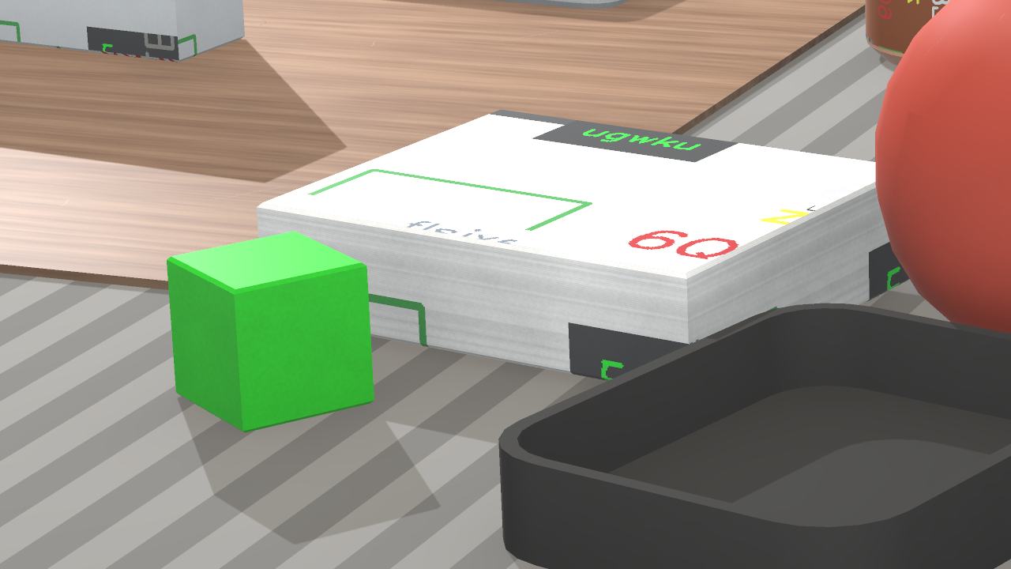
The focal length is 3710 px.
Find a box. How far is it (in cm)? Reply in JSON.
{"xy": [591, 239], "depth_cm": 72.0}
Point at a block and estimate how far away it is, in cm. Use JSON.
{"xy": [271, 330], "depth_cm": 69.7}
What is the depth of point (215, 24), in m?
0.987
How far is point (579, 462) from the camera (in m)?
0.655
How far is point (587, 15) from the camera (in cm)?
100.8
